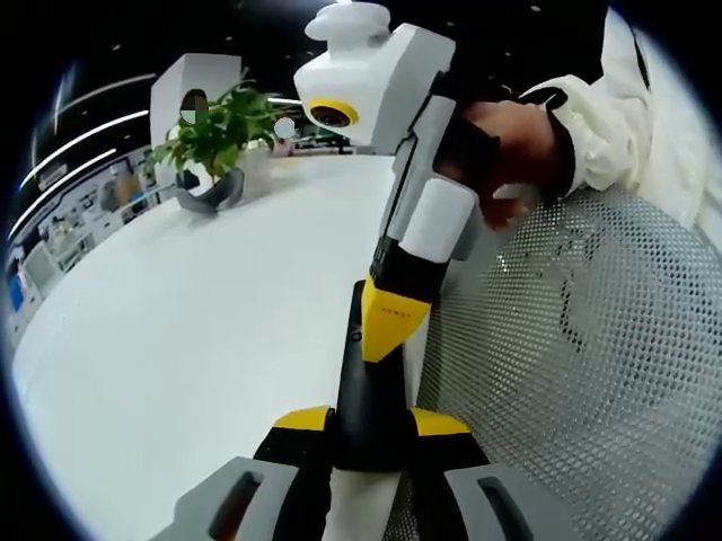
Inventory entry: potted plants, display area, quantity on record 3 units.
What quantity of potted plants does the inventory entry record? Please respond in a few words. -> 3 units
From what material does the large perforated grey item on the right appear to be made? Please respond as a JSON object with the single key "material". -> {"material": "metal mesh"}
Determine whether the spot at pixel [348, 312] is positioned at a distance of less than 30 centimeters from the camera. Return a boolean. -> true
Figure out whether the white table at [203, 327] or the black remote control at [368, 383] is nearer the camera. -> the black remote control
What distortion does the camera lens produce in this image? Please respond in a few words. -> Curved, fisheye-style distortion
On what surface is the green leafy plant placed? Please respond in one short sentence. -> The green leafy plant is on the white table.
